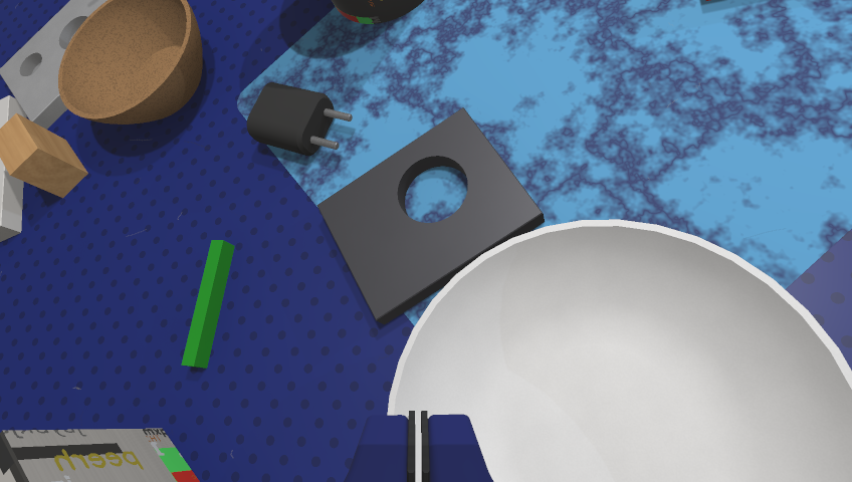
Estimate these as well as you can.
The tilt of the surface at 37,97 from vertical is 90 deg.
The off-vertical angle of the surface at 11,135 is 90 deg.
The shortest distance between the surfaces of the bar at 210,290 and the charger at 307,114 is 0.065 m.
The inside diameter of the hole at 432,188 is 0.038 m.
